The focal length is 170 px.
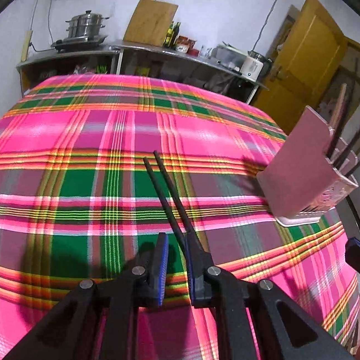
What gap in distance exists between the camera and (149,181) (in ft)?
0.600

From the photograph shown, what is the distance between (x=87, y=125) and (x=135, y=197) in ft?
0.474

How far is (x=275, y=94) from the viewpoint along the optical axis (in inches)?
48.97

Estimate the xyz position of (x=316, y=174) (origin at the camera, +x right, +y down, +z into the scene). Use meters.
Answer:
(0.159, -0.010, 0.151)

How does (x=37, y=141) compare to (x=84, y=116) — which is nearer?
(x=37, y=141)

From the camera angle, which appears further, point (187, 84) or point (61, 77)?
point (187, 84)

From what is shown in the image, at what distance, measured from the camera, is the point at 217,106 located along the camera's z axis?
0.405 m

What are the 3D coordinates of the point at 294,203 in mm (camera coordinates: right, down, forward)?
(149, 27, 185)

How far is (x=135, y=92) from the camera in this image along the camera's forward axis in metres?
0.329

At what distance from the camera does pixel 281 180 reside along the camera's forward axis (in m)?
0.210

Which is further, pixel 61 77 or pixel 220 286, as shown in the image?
pixel 61 77

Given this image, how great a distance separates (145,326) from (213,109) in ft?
1.359

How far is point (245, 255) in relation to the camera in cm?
15.7

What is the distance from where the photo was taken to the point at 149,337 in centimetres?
8.6

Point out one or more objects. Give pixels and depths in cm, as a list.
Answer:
- table [69,172]: 15.8 cm

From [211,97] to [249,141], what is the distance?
0.214 metres

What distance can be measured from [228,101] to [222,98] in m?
0.024

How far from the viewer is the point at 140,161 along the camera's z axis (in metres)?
0.198
